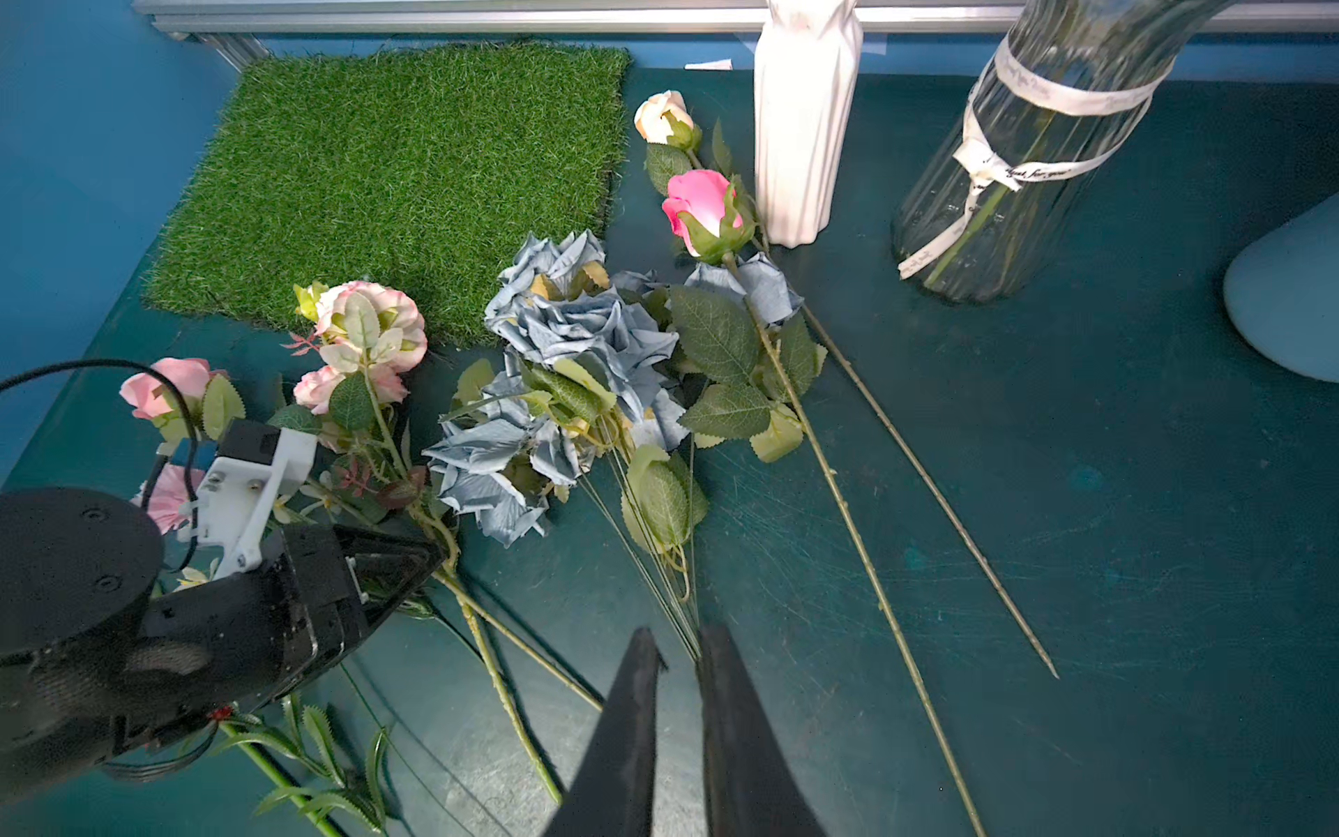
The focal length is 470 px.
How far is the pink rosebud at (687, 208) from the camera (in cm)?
32.1
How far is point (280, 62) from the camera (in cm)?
56.2
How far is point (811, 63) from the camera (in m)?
0.24
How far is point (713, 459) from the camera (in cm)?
34.1
